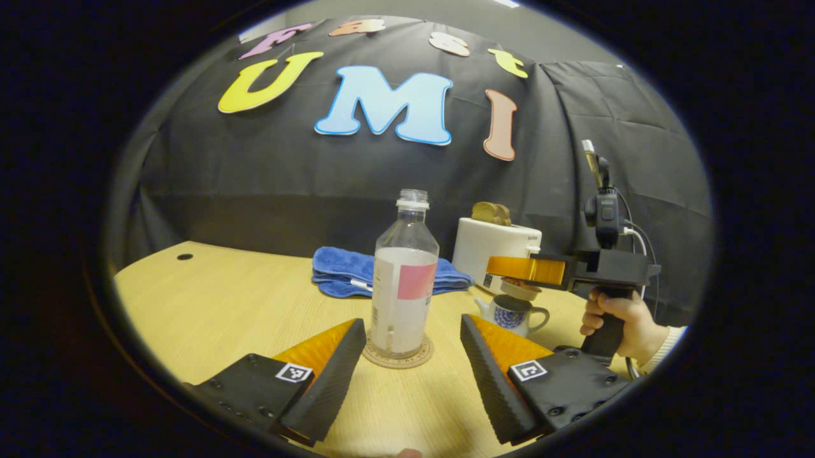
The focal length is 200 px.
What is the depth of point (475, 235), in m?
0.490
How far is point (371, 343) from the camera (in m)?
0.213
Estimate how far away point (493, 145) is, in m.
0.572
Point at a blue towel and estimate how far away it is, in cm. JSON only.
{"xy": [340, 266], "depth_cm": 40.3}
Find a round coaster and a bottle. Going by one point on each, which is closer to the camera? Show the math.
Round coaster: at (417, 360), depth: about 20.2 cm
Bottle: at (405, 255), depth: about 16.7 cm
Compare the depths: 16.7 < 20.2
Answer: bottle
